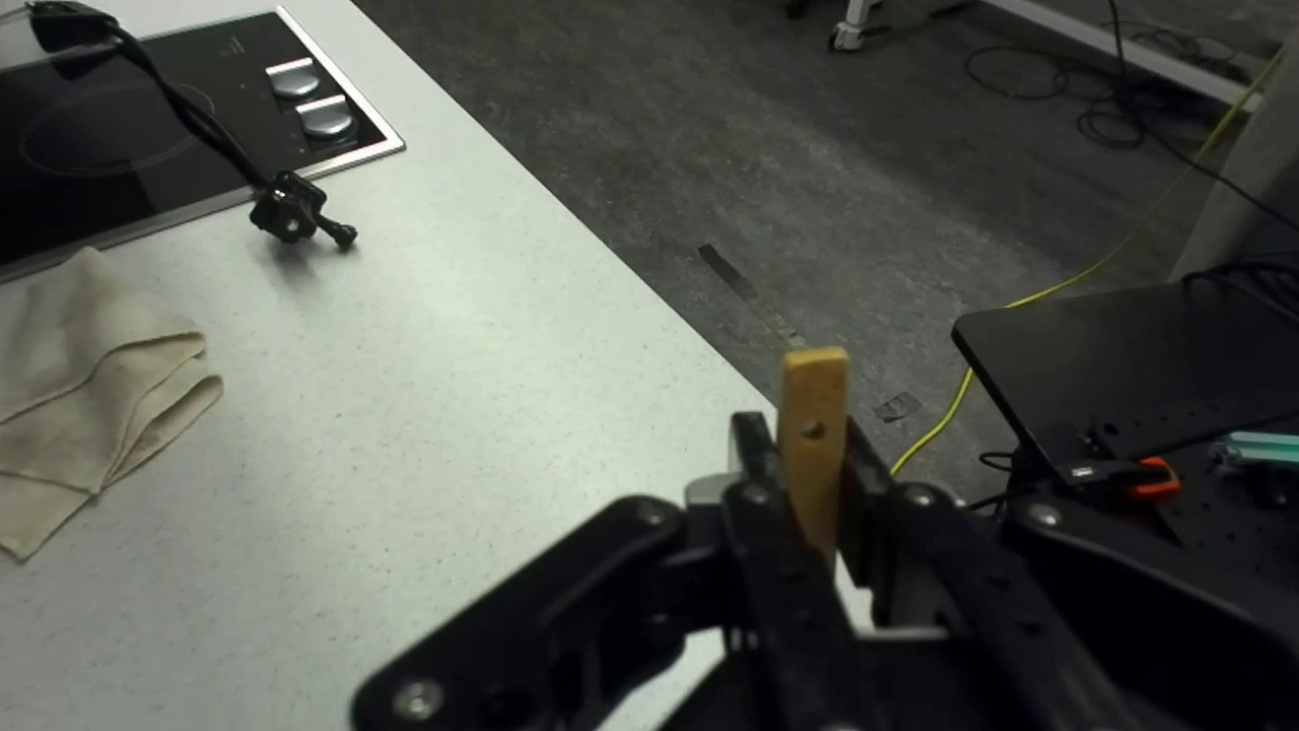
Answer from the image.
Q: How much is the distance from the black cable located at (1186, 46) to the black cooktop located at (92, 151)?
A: 3055 mm
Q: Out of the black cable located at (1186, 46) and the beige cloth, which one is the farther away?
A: the black cable
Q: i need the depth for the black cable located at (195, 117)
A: 605 mm
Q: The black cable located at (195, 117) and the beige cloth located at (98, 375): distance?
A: 279 mm
